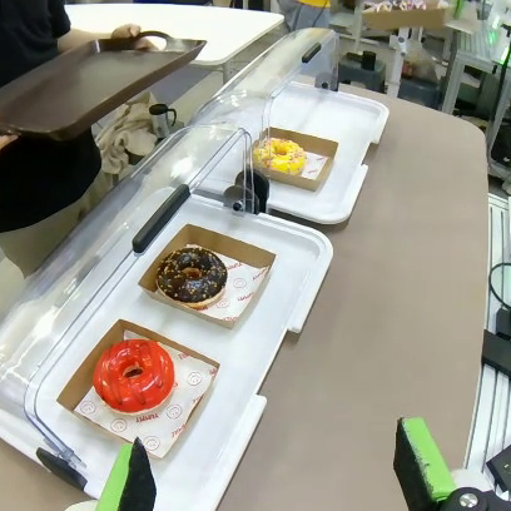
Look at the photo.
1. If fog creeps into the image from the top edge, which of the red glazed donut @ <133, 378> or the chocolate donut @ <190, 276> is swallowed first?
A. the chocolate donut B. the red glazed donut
A.
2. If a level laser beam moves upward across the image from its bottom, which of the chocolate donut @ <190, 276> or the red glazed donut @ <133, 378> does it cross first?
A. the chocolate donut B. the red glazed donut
B.
